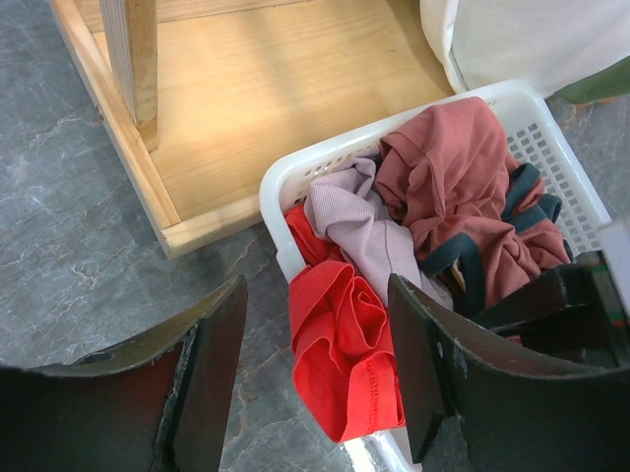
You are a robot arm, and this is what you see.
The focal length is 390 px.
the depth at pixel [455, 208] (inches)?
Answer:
12.9 inches
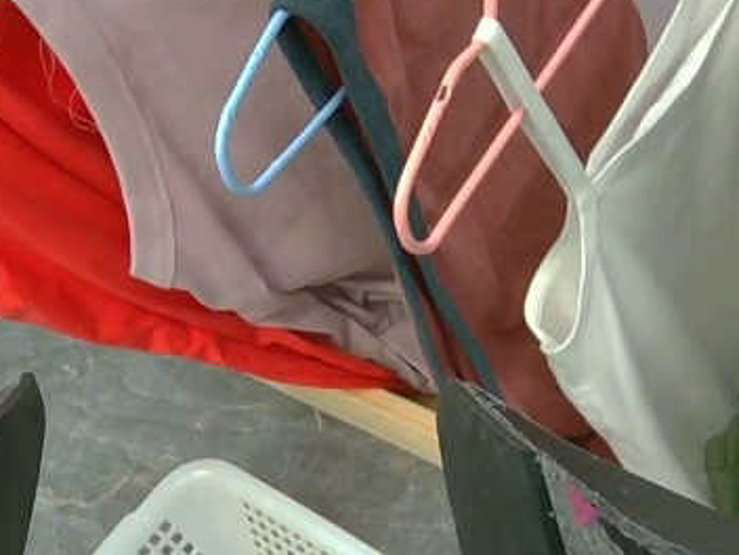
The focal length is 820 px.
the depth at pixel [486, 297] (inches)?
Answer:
15.3 inches
